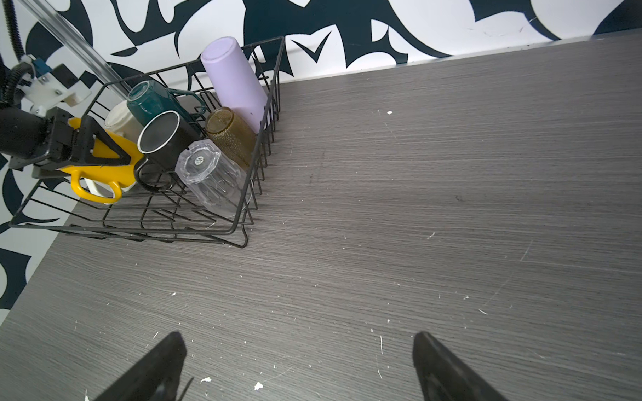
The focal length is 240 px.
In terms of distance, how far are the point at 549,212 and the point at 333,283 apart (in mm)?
257

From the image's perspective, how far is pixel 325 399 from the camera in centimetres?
25.5

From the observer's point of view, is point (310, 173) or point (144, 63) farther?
point (144, 63)

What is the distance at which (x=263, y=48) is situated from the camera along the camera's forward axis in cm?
51.4

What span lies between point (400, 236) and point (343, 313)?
0.381 ft

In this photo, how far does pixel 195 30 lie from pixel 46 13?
35.2 cm

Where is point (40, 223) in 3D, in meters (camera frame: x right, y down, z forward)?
(-0.651, 0.049, 0.497)

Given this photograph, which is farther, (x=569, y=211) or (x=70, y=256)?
(x=70, y=256)

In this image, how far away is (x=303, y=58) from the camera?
0.52 meters

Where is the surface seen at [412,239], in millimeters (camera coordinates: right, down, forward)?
(115, 46, 311)

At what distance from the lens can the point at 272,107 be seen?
0.45m

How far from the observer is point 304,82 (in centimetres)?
52.5

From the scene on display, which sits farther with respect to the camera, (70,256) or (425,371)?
(70,256)

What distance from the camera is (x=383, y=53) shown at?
0.48 meters

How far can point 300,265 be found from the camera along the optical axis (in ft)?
1.08

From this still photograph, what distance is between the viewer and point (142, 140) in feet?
1.14

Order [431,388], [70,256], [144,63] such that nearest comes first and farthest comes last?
[431,388]
[70,256]
[144,63]

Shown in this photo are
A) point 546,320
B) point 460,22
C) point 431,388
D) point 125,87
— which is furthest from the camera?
point 125,87

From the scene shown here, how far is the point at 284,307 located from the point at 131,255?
0.33 meters

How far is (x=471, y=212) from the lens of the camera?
30.9 cm

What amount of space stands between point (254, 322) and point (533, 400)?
11.43 inches

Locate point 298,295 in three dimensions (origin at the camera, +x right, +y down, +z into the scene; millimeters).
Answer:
(-31, 118, 312)

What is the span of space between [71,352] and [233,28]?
2.072 feet
